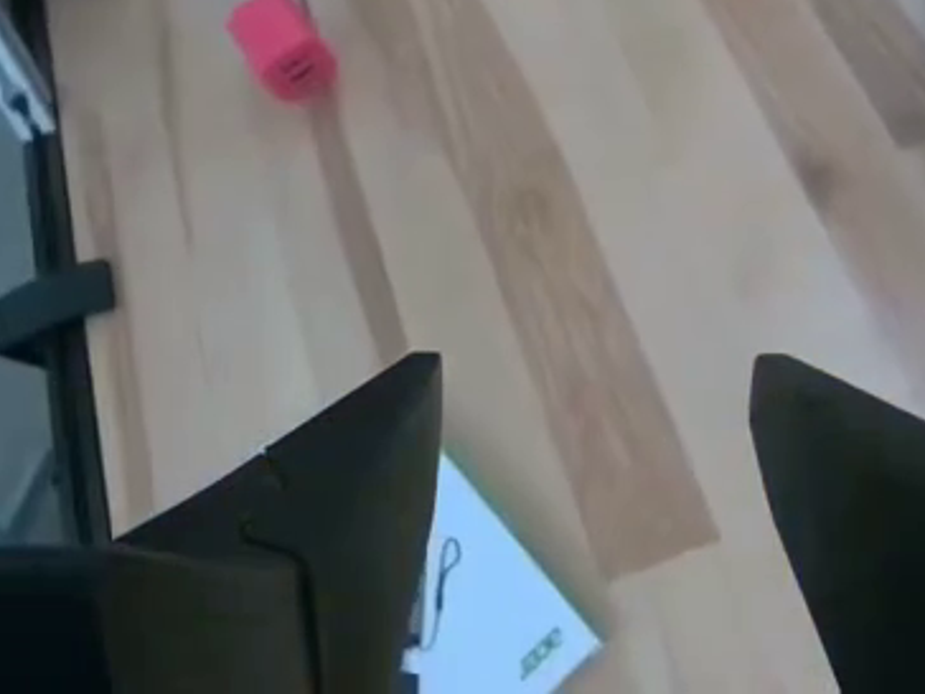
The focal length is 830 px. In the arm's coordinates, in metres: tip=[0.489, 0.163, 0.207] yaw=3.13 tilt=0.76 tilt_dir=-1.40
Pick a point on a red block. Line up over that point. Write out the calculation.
Red block: pixel (283, 44)
Going straight down, the gripper lands at: (646, 508)
Offset right in the picture ≈ -0.154 m
Offset up in the picture ≈ 0.202 m
Picture right, in the arm's axes = (cos(yaw), sin(yaw)) = (cos(3.13), sin(3.13)) = (-1.000, 0.012)
Picture up, in the arm's axes = (-sin(yaw), cos(yaw)) = (-0.012, -1.000)
Move = offset right × picture right + offset up × picture up = -0.154 × (-1.000, 0.012) + 0.202 × (-0.012, -1.000) = (0.152, -0.204) m
New position = tip + move = (0.489, 0.163) + (0.152, -0.204) = (0.641, -0.041) m
Length of the move = √(0.152² + (-0.204)²) = 0.254 m
Lined up already (within 0.02 m)? 0.254 ≥ 0.02, so no
